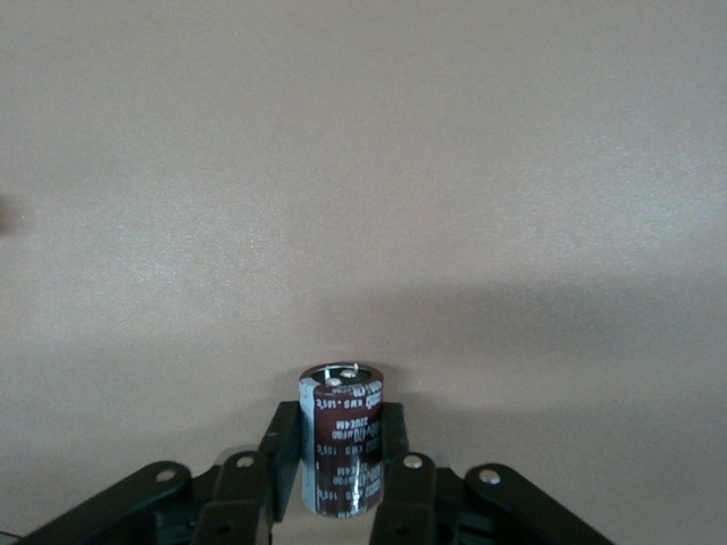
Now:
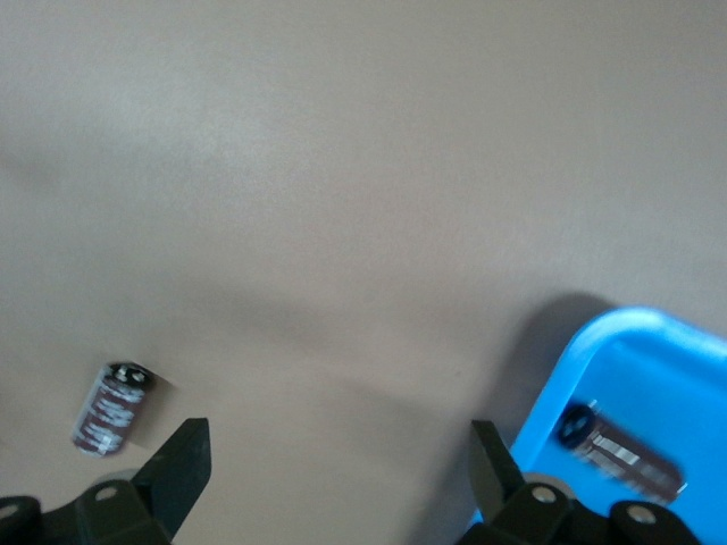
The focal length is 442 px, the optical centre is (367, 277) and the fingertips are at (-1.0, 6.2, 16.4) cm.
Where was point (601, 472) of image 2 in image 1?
out of view
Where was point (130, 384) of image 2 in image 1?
[356, 382]
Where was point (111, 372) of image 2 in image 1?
[319, 382]
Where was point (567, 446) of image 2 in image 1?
out of view
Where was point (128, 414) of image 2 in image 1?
[377, 426]
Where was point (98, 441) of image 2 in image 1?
[352, 489]
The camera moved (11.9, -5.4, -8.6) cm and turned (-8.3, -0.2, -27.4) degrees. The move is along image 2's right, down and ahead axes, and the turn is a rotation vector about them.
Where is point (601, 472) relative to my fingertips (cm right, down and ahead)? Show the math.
In image 1: out of view, so can't triangulate
Depth ~ 26.8 cm
Right of the camera ~ 14.4 cm
Down from the camera ~ 12.0 cm
Offset = (right, down, depth) - fingertips = (14.4, 12.0, 26.8) - (-1.0, 6.2, 16.4) = (15.4, 5.8, 10.4) cm
Between the fingers? no
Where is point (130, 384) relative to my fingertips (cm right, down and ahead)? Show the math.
In image 1: (356, 382)
Lens distortion: small
With the camera's turn undone = (356, 382) rotated by (8.3, 0.2, 27.4) degrees = (326, 303)
Parallax in x = 326 - 130 = 196 px
Pixels from centre = 326 - 367 = -41 px
Depth = (focal length * move right - pixels from centre * move ahead) / parallax = (442 * 11.9 - (-41) * (-8.6)) / 196 = (5259.8 - 352.6) / 196 = 4907.2 / 196 = 25.0 cm
Right of the camera = (x - centre x) * depth / focal length = (130 - 367) * 25.0 / 442 = -13.4 cm
Down from the camera = (y - centre y) * depth / focal length = (384 - 277) * 25.0 / 442 = 6.1 cm
Offset = (right, down, depth) - fingertips = (-13.4, 6.1, 25.0) - (-1.0, 6.2, 16.4) = (-12.4, -0.1, 8.6) cm
Between the fingers? no
